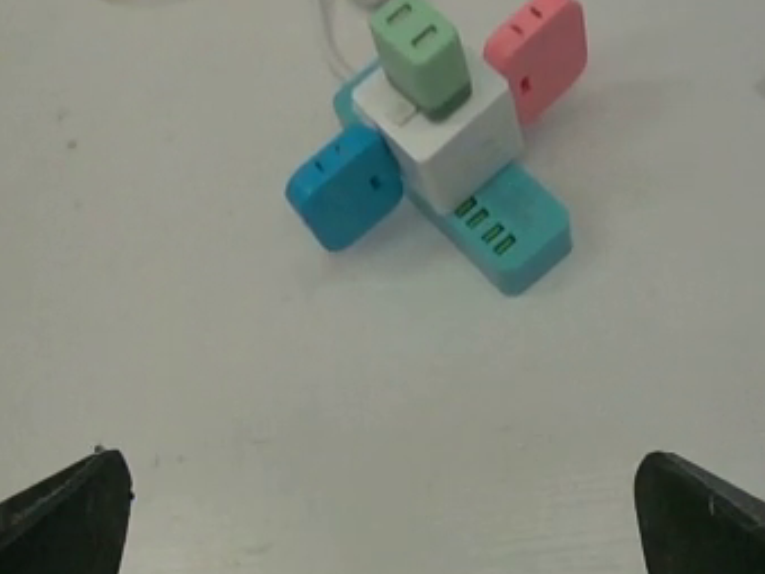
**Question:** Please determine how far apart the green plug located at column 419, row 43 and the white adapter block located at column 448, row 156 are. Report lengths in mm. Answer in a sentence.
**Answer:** The estimated distance from the white adapter block located at column 448, row 156 to the green plug located at column 419, row 43 is 61 mm.

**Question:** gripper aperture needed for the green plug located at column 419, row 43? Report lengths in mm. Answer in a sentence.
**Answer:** The green plug located at column 419, row 43 has a width of 37 mm.

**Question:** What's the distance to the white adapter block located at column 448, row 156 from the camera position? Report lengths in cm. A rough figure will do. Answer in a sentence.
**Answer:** Looking through the camera, the white adapter block located at column 448, row 156 is about 43 cm away.

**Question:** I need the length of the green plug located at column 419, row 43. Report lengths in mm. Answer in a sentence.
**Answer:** Taking its longest dimension, the green plug located at column 419, row 43 measures about 56 mm.

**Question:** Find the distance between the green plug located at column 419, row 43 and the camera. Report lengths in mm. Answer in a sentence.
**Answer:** The depth of the green plug located at column 419, row 43 is 383 mm.

